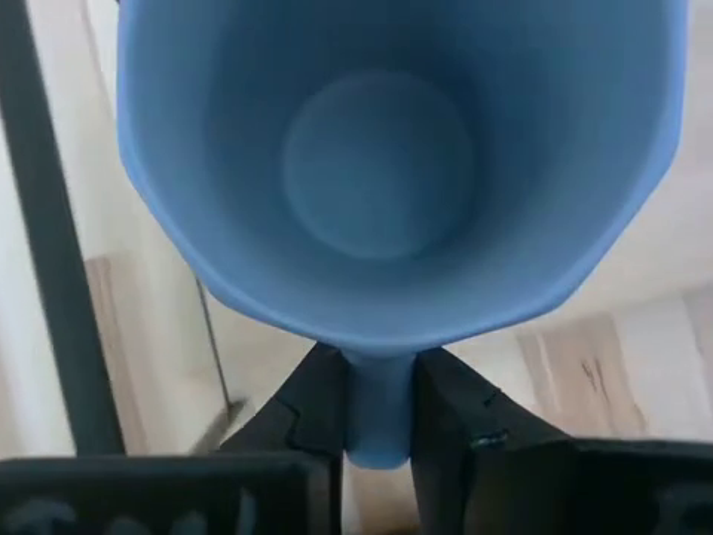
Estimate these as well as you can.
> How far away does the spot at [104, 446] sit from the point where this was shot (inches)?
Roughly 10.5 in.
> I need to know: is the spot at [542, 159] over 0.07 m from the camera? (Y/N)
Y
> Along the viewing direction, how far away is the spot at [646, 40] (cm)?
The depth is 8.0 cm.
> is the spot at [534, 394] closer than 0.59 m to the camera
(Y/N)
Y
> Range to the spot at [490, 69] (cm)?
12.1 cm from the camera.
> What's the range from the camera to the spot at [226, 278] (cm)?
7.8 cm from the camera.
